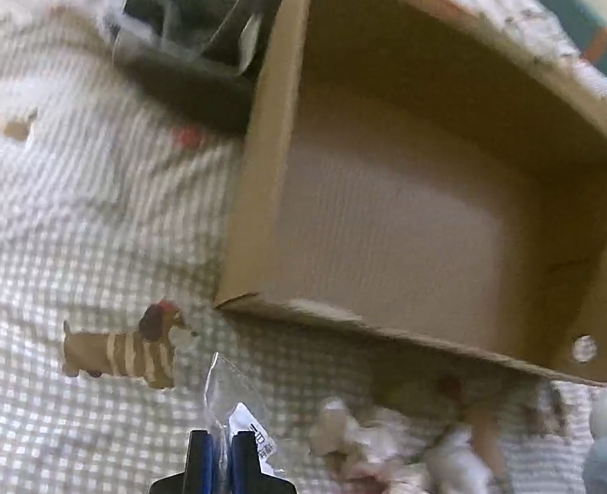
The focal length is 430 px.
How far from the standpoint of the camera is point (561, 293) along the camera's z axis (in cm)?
32.6

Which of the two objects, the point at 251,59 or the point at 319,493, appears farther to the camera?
the point at 251,59

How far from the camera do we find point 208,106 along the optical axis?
31.9 cm

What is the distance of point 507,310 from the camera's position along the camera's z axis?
342 mm

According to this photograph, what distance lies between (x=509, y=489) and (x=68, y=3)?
23.12 inches

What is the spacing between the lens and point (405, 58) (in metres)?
0.28

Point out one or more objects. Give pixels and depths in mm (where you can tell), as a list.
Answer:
- checked bedcover (18, 399): 170 mm
- box (266, 164)
- clear plastic bag (235, 406)

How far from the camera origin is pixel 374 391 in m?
0.27

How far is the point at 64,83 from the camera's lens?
0.30m

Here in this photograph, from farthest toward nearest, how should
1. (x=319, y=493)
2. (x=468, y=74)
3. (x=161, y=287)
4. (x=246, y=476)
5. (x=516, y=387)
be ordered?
1. (x=516, y=387)
2. (x=468, y=74)
3. (x=161, y=287)
4. (x=319, y=493)
5. (x=246, y=476)

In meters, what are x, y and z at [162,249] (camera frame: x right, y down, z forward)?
(-0.087, 0.000, 0.257)

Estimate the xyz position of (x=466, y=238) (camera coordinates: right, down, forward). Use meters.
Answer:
(0.140, -0.012, 0.347)

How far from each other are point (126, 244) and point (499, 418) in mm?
303

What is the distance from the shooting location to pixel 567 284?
321 mm

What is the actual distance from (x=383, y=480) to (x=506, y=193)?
0.29 m

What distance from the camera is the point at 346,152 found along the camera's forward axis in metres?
0.33

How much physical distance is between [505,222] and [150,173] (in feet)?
1.01

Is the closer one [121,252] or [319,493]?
[319,493]
